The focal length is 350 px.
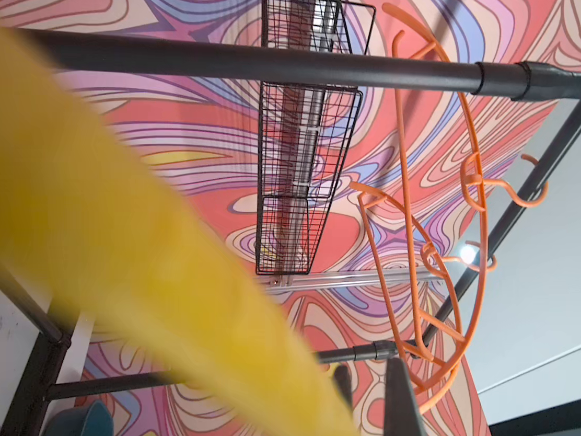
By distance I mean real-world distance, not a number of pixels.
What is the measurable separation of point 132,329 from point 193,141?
1.898 ft

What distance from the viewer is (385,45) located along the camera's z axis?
1.573 ft

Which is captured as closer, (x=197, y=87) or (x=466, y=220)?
(x=197, y=87)

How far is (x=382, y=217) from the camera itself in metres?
0.849

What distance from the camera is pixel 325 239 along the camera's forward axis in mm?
897

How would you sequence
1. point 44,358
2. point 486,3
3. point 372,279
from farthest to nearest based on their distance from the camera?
point 372,279 → point 44,358 → point 486,3

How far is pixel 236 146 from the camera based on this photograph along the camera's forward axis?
0.633 meters

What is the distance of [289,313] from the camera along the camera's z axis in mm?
1015

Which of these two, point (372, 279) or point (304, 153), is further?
point (372, 279)

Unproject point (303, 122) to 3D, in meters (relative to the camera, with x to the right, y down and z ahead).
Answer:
(0.024, -0.138, 0.532)

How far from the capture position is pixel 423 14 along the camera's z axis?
1.452 ft

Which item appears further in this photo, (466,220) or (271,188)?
(466,220)

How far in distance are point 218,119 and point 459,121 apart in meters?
0.441

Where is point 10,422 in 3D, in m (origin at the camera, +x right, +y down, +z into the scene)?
(-0.401, 0.276, 0.623)

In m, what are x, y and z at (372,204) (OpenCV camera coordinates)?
(0.192, -0.030, 0.785)

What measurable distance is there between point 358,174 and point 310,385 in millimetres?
661

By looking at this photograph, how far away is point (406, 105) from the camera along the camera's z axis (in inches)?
22.77

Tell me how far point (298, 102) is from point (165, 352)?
0.501 meters

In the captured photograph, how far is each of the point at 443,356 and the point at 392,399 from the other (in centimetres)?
100.4

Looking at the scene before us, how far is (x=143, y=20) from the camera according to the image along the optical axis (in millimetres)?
449

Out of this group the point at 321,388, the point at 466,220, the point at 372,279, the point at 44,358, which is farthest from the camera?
the point at 372,279

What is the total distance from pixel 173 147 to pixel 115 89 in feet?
0.402

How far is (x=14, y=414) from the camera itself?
63.0 centimetres
